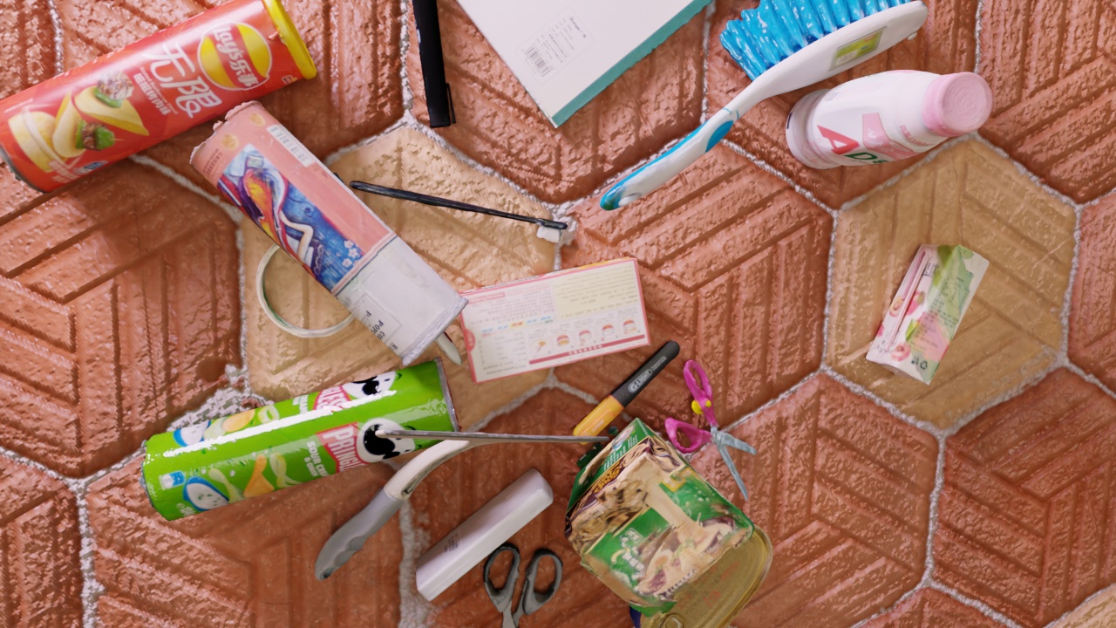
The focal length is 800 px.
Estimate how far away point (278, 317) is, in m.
0.638
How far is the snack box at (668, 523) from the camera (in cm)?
66.8
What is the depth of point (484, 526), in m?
0.668
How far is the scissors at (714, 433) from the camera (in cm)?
69.5
